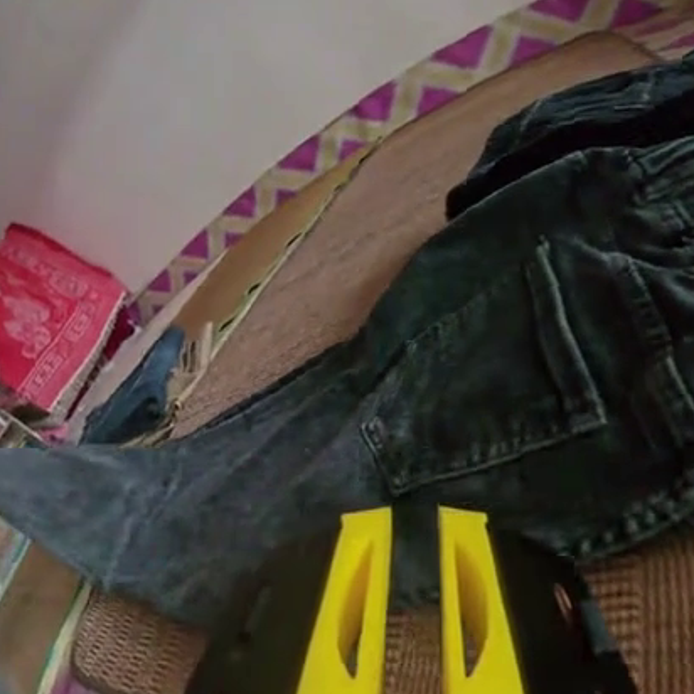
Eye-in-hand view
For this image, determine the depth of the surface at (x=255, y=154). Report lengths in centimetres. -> About 208.3 centimetres.
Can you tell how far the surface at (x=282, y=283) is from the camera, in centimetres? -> About 98.7 centimetres.
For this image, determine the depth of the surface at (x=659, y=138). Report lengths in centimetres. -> About 27.1 centimetres.
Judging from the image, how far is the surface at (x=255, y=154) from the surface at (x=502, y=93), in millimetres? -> About 1177 millimetres.
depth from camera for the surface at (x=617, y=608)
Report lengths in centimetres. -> About 16.1 centimetres.
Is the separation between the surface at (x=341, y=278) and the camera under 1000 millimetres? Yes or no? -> Yes.
